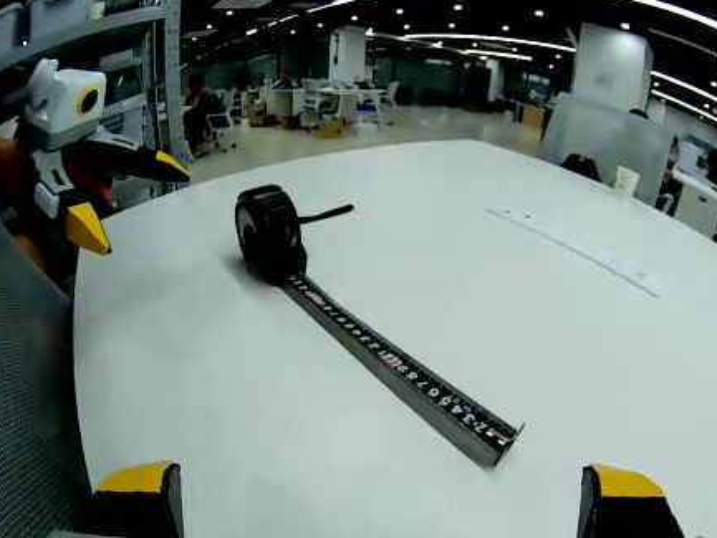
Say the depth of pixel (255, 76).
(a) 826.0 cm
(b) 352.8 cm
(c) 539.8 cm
(c)
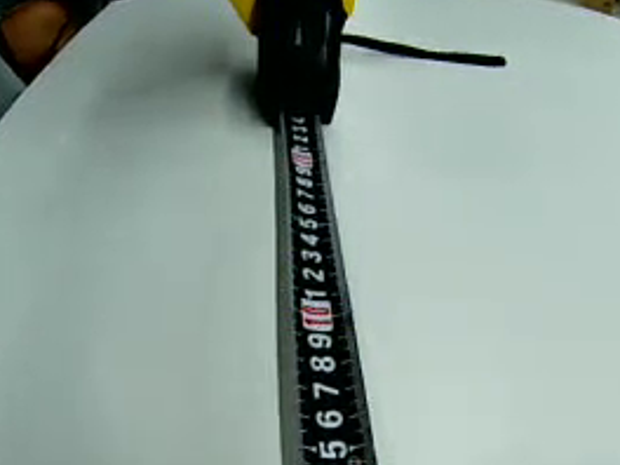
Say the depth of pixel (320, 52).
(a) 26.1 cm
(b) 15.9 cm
(a)
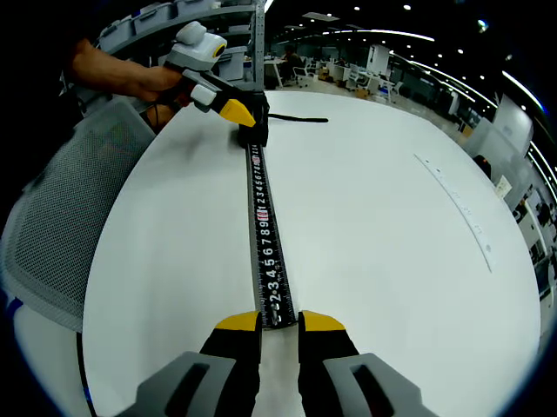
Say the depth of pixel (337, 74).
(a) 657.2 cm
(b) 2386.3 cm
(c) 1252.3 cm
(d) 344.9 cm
(d)
